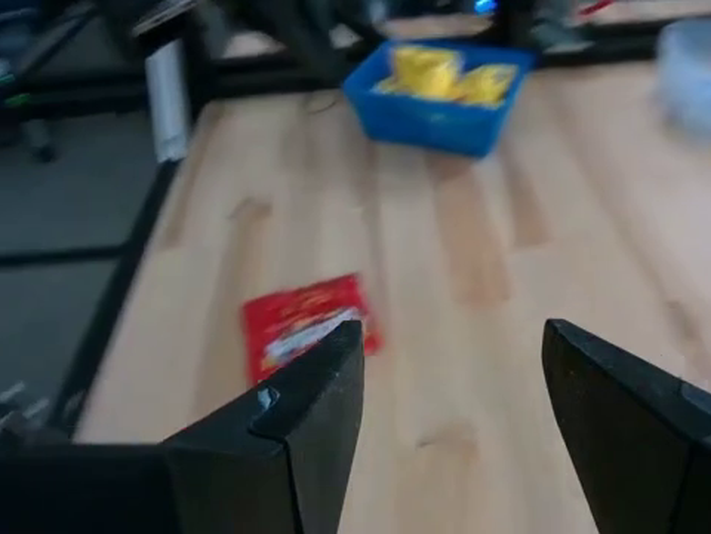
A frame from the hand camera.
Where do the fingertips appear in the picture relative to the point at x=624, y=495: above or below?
above
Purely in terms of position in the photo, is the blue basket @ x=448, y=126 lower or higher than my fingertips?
higher
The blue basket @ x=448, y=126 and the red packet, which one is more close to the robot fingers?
the red packet
